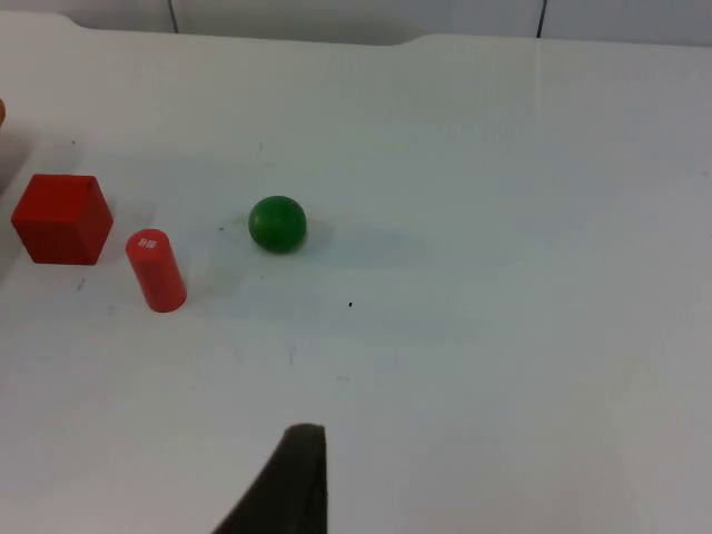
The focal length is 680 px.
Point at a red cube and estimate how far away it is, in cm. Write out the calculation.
Pixel: (62, 219)
Opposite edges: (61, 175), (61, 263)
Size in pixels = 263 - 175 = 88 px
Actual size ≈ 6.7 cm
Depth = focal length * actual size / size in pixels = 680 * 6.7 / 88 = 51.8 cm
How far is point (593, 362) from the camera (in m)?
0.464
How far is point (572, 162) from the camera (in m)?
0.600
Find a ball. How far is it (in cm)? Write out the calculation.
Pixel: (278, 219)
Opposite edges: (248, 224), (306, 224)
Size in pixels = 306 - 248 = 58 px
Actual size ≈ 4.4 cm
Depth = focal length * actual size / size in pixels = 680 * 4.4 / 58 = 51.6 cm
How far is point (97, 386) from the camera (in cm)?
46.0
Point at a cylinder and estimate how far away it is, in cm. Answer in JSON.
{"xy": [149, 250], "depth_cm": 45.7}
